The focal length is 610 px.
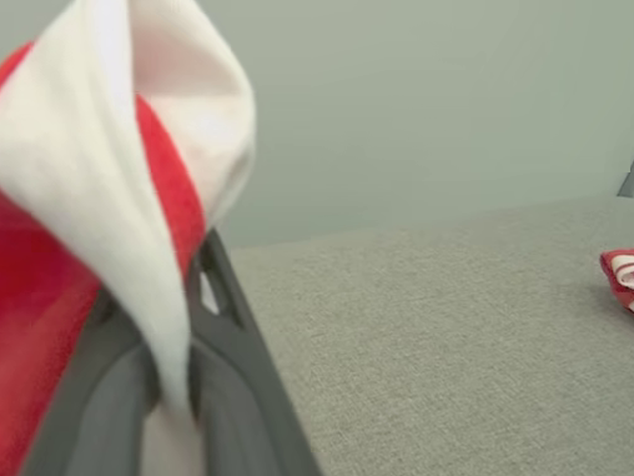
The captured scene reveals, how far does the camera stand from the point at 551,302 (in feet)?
1.476

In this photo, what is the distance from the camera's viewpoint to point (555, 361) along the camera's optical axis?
0.397 metres

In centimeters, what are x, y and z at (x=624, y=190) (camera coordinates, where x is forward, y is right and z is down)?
(127.3, 54.5, -9.1)

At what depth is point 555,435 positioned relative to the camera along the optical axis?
34.6cm

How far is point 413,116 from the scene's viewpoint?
2.899 ft

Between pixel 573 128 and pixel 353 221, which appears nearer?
pixel 353 221

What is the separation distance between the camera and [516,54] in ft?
3.028

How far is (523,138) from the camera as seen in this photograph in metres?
1.044

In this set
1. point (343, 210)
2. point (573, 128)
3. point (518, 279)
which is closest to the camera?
point (518, 279)

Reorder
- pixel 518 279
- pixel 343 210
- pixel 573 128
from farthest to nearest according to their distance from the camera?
pixel 573 128
pixel 343 210
pixel 518 279

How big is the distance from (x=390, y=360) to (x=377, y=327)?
0.029 meters

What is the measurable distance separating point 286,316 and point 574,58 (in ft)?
2.602

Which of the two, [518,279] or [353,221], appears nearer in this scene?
[518,279]

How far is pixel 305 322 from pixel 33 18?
15.00 inches

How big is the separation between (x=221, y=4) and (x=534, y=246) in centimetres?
37.8

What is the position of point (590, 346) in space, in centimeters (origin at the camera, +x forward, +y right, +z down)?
(41.6, 15.7, 6.3)

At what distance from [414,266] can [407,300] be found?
0.046 m

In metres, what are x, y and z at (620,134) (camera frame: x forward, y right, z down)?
(1.179, 0.502, -0.180)

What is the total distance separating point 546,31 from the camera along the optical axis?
92.9 centimetres

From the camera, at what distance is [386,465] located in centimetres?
30.2

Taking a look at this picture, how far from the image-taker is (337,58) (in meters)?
0.758

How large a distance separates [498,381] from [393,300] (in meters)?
0.077
